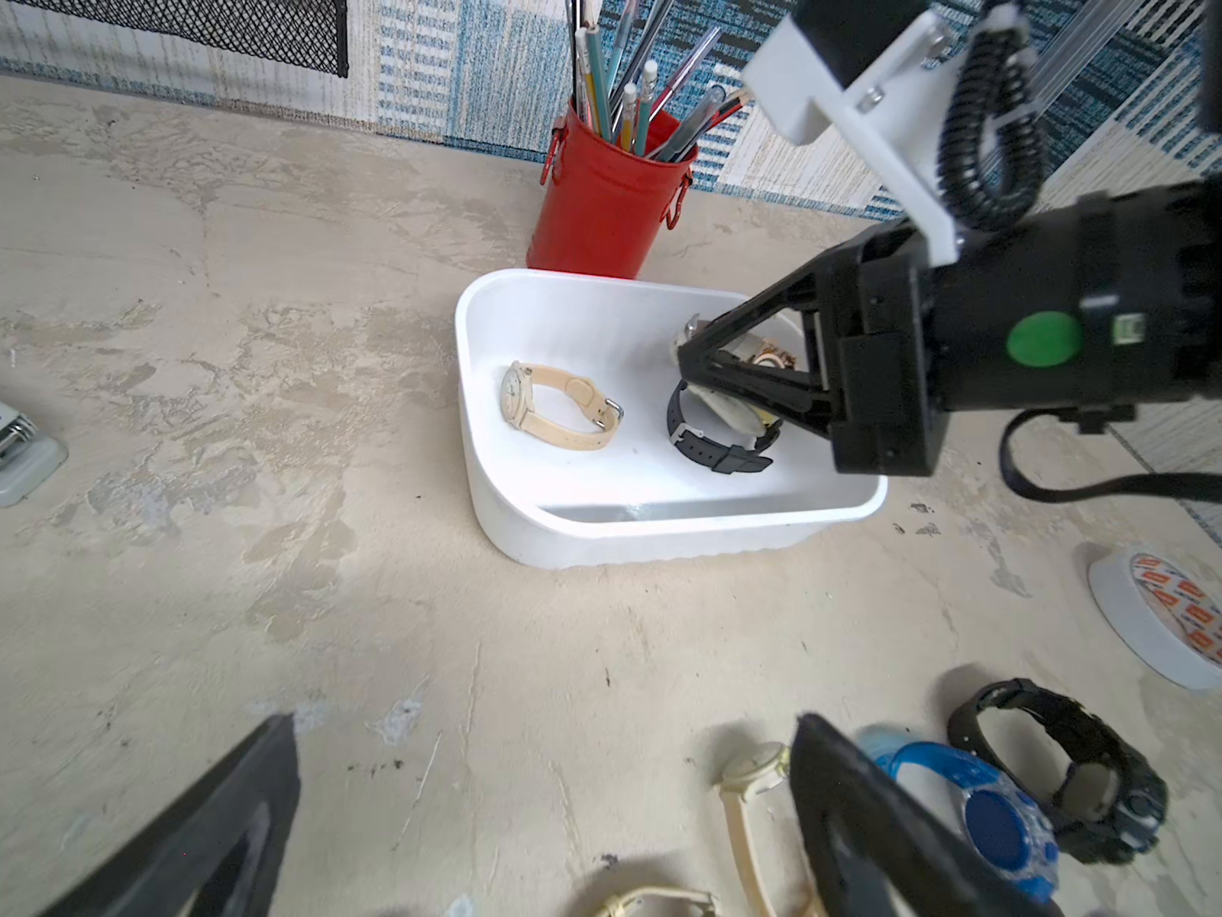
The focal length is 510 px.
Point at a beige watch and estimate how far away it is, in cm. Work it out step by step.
Location: (522, 377)
Endpoints: (501, 388), (617, 428)
Span in the image = sqrt((617 - 501)^2 + (428 - 388)^2) = 123 px
Real span ≈ 7.7 cm
Distance from the camera = focal length * real span / span in the image = 510 * 7.7 / 123 = 31.9 cm
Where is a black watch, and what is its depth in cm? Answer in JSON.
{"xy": [1108, 807], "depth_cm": 23.8}
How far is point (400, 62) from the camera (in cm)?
46.5
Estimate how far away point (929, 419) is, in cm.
16.5
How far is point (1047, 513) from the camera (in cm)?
41.9
